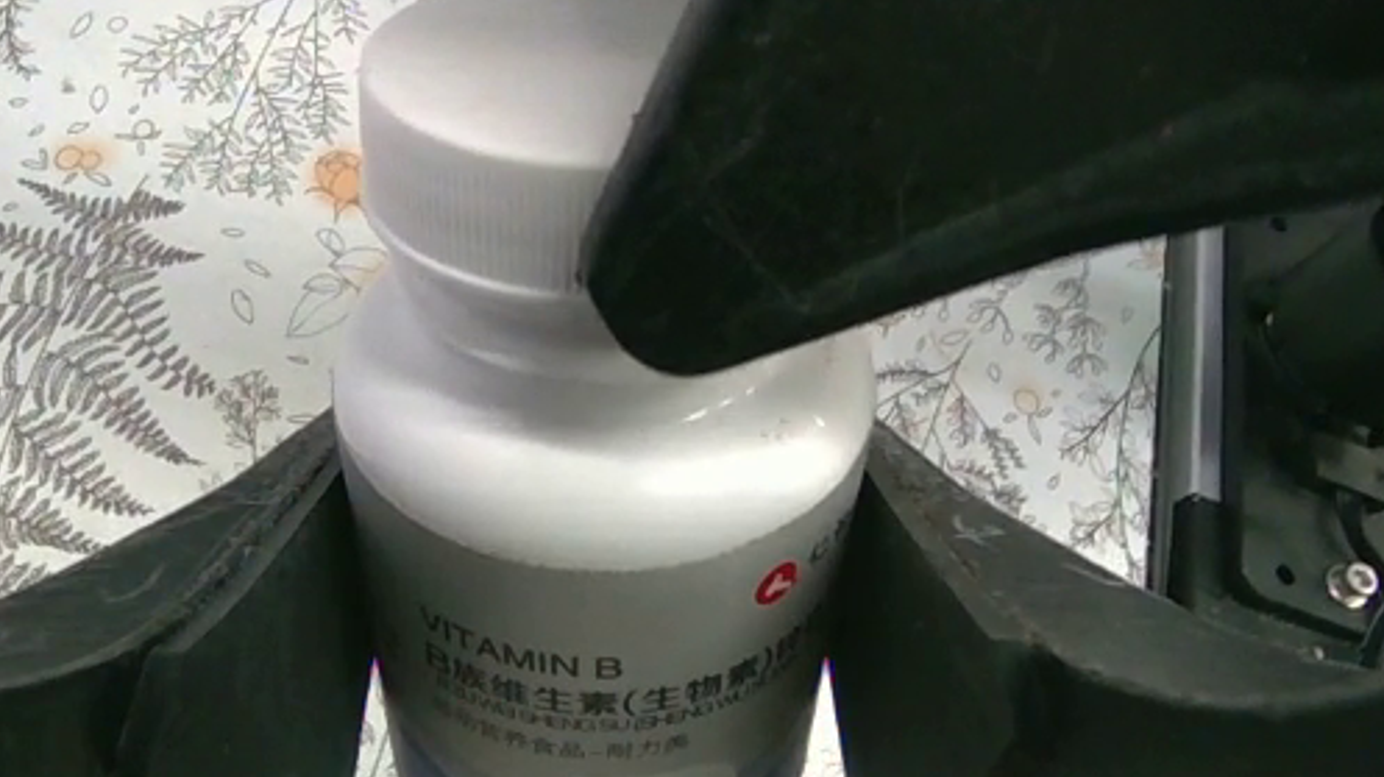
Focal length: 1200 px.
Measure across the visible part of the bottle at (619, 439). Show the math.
Actual span ≈ 4.7 cm
Edges: (347, 483), (875, 398)
Span in the image = √((875 - 347)² + (483 - 398)²) = 535 px
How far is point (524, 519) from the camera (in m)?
0.09
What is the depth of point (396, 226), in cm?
9.0
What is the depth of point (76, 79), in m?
0.39
